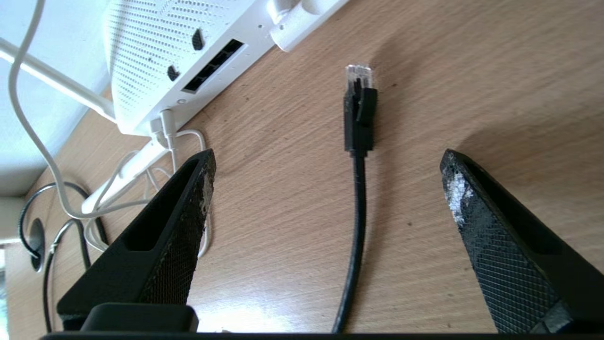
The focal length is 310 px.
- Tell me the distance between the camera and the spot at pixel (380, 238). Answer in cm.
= 13.6
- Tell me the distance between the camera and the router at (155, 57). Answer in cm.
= 19.6
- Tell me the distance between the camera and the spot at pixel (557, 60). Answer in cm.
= 10.1
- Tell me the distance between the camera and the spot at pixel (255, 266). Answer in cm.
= 18.5
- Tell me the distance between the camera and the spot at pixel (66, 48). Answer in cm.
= 28.2
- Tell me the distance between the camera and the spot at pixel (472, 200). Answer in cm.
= 9.1
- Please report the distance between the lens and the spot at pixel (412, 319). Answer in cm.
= 12.4
